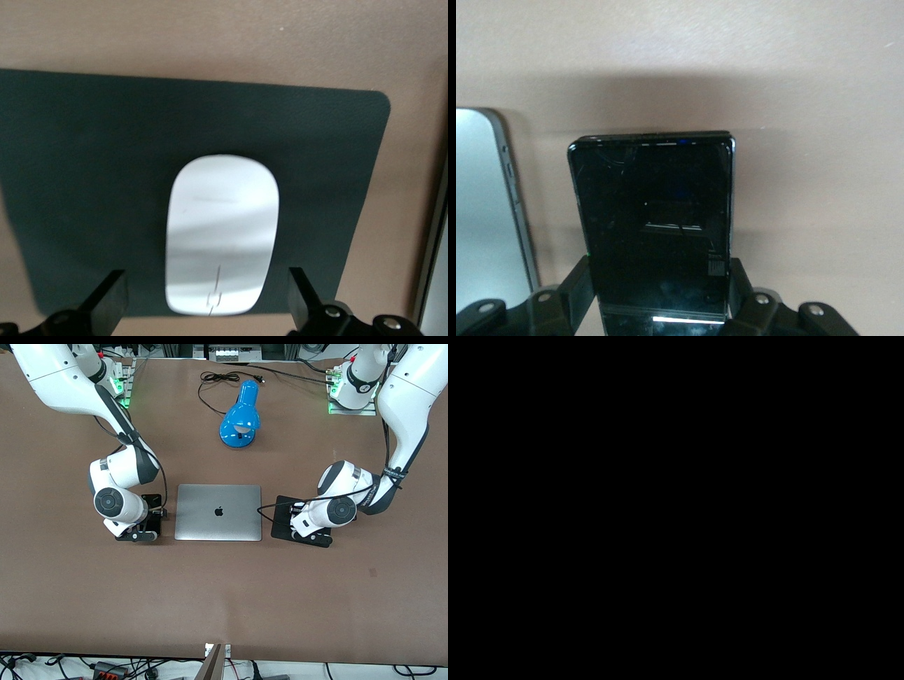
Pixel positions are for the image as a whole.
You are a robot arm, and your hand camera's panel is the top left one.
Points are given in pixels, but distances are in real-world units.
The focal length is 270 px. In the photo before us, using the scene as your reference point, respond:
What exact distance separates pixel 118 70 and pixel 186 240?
0.093 m

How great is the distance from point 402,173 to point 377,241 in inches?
1.99

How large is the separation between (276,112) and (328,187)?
0.188 ft

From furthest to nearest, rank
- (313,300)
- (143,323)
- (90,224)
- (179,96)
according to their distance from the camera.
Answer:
(143,323) → (90,224) → (179,96) → (313,300)

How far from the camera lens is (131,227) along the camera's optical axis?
164 millimetres

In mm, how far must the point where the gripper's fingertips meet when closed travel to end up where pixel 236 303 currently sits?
29

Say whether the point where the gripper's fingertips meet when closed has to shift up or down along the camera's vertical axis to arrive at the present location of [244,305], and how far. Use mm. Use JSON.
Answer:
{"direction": "down", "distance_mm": 24}

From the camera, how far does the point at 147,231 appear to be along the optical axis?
0.166 meters

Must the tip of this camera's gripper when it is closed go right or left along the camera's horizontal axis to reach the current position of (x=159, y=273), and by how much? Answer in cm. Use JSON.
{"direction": "left", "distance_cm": 3.4}

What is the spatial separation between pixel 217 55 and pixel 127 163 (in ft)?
0.241

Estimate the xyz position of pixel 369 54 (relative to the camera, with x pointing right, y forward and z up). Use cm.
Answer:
(7.2, 13.4, 5.8)

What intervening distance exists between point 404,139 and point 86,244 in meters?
0.199

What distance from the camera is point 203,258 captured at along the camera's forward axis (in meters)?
0.151

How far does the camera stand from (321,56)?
0.436ft

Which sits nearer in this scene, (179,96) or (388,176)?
(179,96)

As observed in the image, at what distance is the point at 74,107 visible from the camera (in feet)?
0.437

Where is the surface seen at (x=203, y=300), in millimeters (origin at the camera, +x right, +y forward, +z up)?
(-14, 168, -80)

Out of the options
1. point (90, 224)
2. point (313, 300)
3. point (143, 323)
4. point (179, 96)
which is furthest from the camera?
point (143, 323)

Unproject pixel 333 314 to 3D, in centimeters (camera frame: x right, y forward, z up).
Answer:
(4.0, 10.1, -5.4)

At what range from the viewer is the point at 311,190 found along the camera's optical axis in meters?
0.163

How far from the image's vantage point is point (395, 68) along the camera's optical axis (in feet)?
0.452

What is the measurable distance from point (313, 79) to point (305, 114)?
0.018 m

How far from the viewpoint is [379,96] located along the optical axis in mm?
143

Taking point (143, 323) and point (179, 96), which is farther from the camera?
point (143, 323)

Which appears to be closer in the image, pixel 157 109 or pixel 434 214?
pixel 157 109

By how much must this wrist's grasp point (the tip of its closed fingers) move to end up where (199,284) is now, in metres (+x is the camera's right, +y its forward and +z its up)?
(-0.005, -0.004, -0.005)

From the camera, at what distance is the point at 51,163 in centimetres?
14.4
